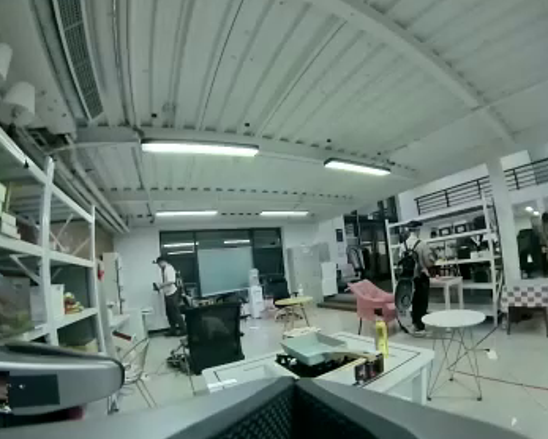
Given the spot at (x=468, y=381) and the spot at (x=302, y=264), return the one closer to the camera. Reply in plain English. Looks like the spot at (x=468, y=381).
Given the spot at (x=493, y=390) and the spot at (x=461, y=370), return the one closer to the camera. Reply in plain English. Looks like the spot at (x=493, y=390).
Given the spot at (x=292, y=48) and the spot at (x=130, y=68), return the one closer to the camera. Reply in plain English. Looks like the spot at (x=130, y=68).
